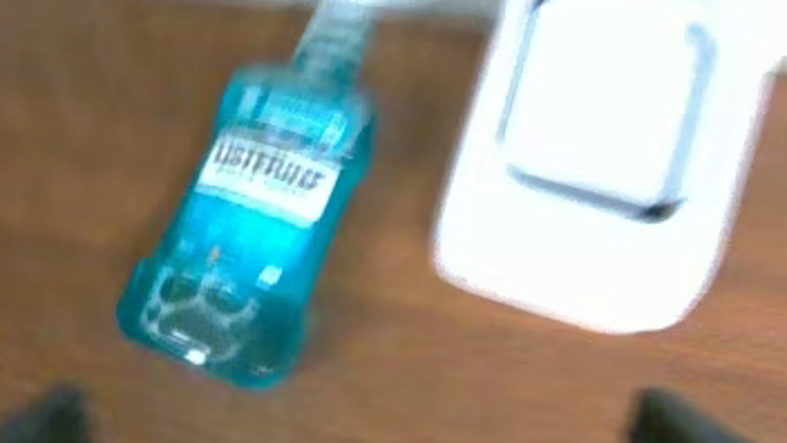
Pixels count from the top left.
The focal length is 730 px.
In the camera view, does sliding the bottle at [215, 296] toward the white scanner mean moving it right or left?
right

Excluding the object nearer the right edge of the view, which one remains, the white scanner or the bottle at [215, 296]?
the bottle

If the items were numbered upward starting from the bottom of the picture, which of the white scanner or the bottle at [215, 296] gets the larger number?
the white scanner

